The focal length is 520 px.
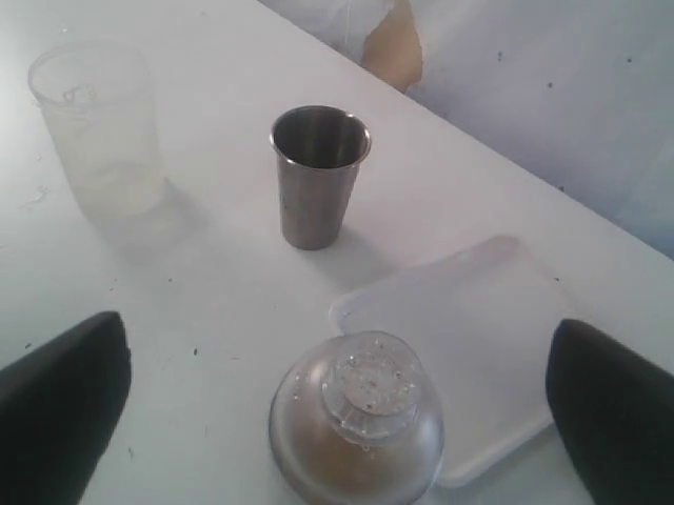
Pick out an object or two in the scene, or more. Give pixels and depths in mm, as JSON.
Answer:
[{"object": "capped measuring cup", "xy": [357, 447], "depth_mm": 224}]

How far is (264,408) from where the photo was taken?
411 mm

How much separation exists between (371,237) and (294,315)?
0.125m

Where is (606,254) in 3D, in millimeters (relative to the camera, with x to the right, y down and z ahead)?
(287, 26, 556)

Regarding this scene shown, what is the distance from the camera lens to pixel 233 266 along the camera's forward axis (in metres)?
0.504

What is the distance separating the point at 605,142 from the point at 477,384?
32.9 centimetres

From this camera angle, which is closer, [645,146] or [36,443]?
[36,443]

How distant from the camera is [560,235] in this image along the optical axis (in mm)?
569

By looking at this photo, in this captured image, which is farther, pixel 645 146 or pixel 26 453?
pixel 645 146

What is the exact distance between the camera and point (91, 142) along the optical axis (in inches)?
17.94

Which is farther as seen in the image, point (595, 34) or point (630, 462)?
point (595, 34)

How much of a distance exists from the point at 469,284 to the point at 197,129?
375 millimetres

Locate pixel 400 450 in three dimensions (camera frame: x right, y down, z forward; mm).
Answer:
(28, 96, 227)

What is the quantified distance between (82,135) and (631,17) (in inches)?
20.57

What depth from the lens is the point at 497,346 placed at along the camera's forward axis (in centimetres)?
46.6

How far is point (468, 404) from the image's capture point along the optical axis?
1.396ft

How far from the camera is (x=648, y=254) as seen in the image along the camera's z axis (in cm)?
56.3

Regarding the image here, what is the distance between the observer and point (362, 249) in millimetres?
531
